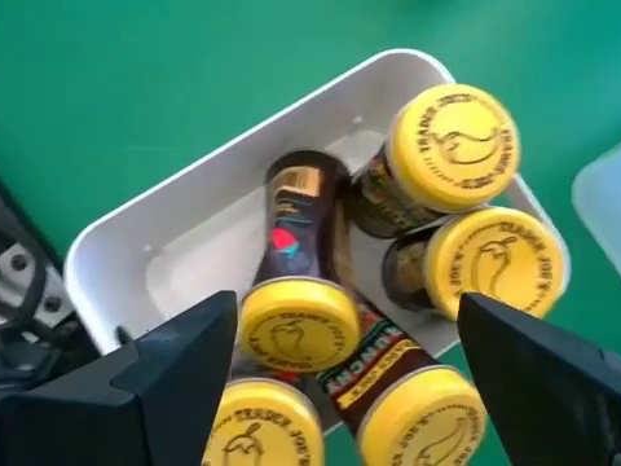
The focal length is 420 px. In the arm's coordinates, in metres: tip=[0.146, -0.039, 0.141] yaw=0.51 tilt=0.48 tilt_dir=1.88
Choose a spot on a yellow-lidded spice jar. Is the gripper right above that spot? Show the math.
Yellow-lidded spice jar: pixel (441, 167)
Going straight down, the gripper lands at: (315, 304)
Offset right in the picture ≈ 0.046 m
Offset up in the picture ≈ 0.049 m
Picture right, in the arm's axes = (cos(yaw), sin(yaw)) = (cos(0.51), sin(0.51)) = (0.873, 0.488)
Picture up, in the arm's axes = (-sin(yaw), cos(yaw)) = (-0.488, 0.873)
Move = offset right * picture right + offset up * picture up = 0.046 * (0.873, 0.488) + 0.049 * (-0.488, 0.873) = (0.016, 0.065) m
New position = tip + move = (0.146, -0.039) + (0.016, 0.065) = (0.162, 0.026) m
Length of the move = sqrt(0.016^2 + 0.065^2) = 0.067 m
Lined up (within 0.02 m)? 0.067 >= 0.02, so no
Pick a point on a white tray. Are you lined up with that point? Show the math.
White tray: pixel (171, 250)
Going straight down, the gripper lands at: (315, 304)
Offset right in the picture ≈ -0.071 m
Offset up in the picture ≈ 0.028 m
Picture right, in the arm's axes = (cos(yaw), sin(yaw)) = (cos(0.51), sin(0.51)) = (0.873, 0.488)
Picture up, in the arm's axes = (-sin(yaw), cos(yaw)) = (-0.488, 0.873)
Move = offset right * picture right + offset up * picture up = -0.071 * (0.873, 0.488) + 0.028 * (-0.488, 0.873) = (-0.076, -0.010) m
New position = tip + move = (0.146, -0.039) + (-0.076, -0.010) = (0.070, -0.049) m
Length of the move = sqrt((-0.076)^2 + (-0.010)^2) = 0.077 m
Lined up (within 0.02 m)? 0.077 >= 0.02, so no
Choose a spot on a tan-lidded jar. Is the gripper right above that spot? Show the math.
Tan-lidded jar: pixel (406, 401)
Going straight down, the gripper lands at: (315, 304)
Offset right in the picture ≈ 0.031 m
Offset up in the picture ≈ -0.033 m
Picture right, in the arm's axes = (cos(yaw), sin(yaw)) = (cos(0.51), sin(0.51)) = (0.873, 0.488)
Picture up, in the arm's axes = (-sin(yaw), cos(yaw)) = (-0.488, 0.873)
Move = offset right * picture right + offset up * picture up = 0.031 * (0.873, 0.488) + (-0.033) * (-0.488, 0.873) = (0.043, -0.014) m
New position = tip + move = (0.146, -0.039) + (0.043, -0.014) = (0.189, -0.053) m
Length of the move = sqrt(0.043^2 + (-0.014)^2) = 0.045 m
Lined up (within 0.02 m)? 0.045 >= 0.02, so no
